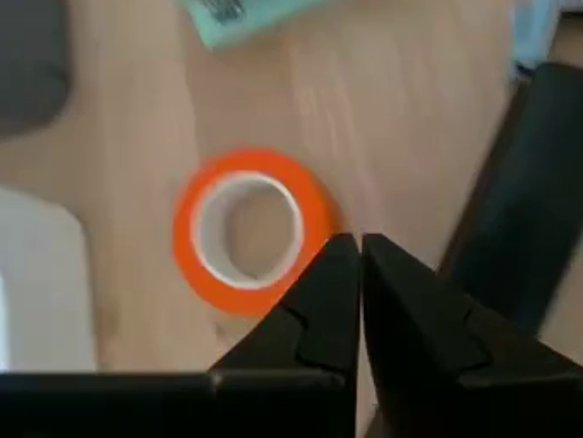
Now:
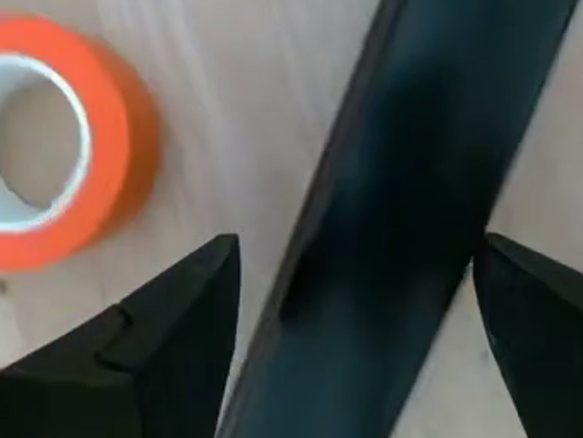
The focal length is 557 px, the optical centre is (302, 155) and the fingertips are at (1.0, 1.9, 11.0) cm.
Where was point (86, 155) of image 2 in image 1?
[298, 240]
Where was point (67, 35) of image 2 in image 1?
[291, 163]
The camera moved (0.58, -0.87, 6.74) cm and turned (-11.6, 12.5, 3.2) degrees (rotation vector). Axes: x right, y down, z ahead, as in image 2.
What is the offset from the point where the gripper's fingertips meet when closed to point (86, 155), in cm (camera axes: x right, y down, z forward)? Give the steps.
In image 1: (298, 240)
Lens distortion: small
Corrected for the turn = (298, 240) rotated by (11.6, -12.5, -3.2) degrees = (176, 130)
Shift in x = 176 - 86 = 90 px
Pixels from centre = 176 - 302 = -126 px
Depth = (focal length * move right - pixels from centre * move ahead) / shift = (557 * 0.58 - (-126) * 6.74) / 90 = (323.06 - (-849.24)) / 90 = 1172.3 / 90 = 13.0 cm
Right of the camera = (x - centre x) * depth / focal length = (86 - 302) * 13.0 / 557 = -5.0 cm
Down from the camera = (y - centre y) * depth / focal length = (155 - 155) * 13.0 / 557 = 0.0 cm
Offset = (right, down, depth) - fingertips = (-5.0, 0.0, 13.0) - (1.0, 1.9, 11.0) = (-6.0, -1.9, 2.0) cm
Is that point where the fingertips would close? no
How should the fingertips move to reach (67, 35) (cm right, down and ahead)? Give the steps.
In image 1: (291, 163)
Lens distortion: small
Corrected for the turn = (291, 163) rotated by (11.6, -12.5, -3.2) degrees = (162, 51)
Shift in x = 162 - 67 = 95 px
Pixels from centre = 162 - 302 = -140 px
Depth = (focal length * move right - pixels from centre * move ahead) / shift = (557 * 0.58 - (-140) * 6.74) / 95 = (323.06 - (-943.6)) / 95 = 1266.66 / 95 = 13.3 cm
Right of the camera = (x - centre x) * depth / focal length = (67 - 302) * 13.3 / 557 = -5.6 cm
Down from the camera = (y - centre y) * depth / focal length = (35 - 155) * 13.3 / 557 = -2.9 cm
Offset = (right, down, depth) - fingertips = (-5.6, -2.9, 13.3) - (1.0, 1.9, 11.0) = (-6.6, -4.8, 2.3) cm
Is that point where the fingertips would close? no
